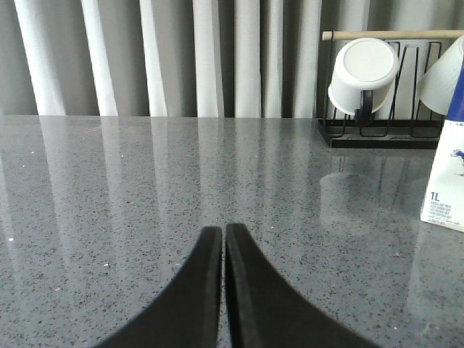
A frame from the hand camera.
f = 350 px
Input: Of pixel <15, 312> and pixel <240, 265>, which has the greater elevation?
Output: pixel <240, 265>
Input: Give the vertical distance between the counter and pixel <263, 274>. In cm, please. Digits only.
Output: 14.2
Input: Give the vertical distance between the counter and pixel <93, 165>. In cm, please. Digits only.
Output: 0.0
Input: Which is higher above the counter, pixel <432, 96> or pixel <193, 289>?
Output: pixel <193, 289>
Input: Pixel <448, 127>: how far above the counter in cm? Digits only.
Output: 10.1
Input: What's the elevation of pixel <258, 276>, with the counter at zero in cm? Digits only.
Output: 14.2
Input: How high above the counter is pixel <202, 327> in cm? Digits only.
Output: 14.5
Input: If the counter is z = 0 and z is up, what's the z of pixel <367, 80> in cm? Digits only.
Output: 11.3
